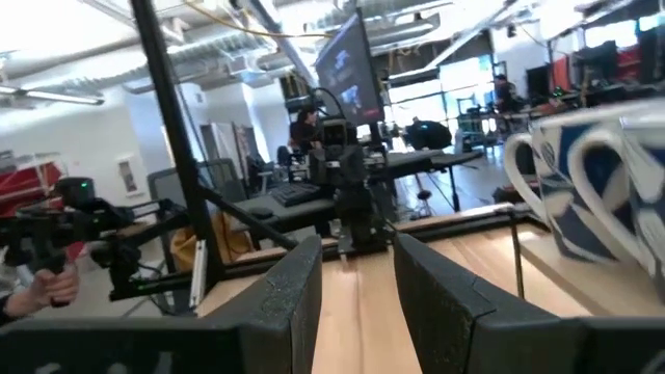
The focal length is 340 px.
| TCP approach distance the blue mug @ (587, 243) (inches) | 4 |
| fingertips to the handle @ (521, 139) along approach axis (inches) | 7 |
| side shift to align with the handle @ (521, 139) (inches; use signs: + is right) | 6 |
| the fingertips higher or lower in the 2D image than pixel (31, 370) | higher |
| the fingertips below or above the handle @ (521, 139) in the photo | below |
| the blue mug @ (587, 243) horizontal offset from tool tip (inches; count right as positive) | 7 |
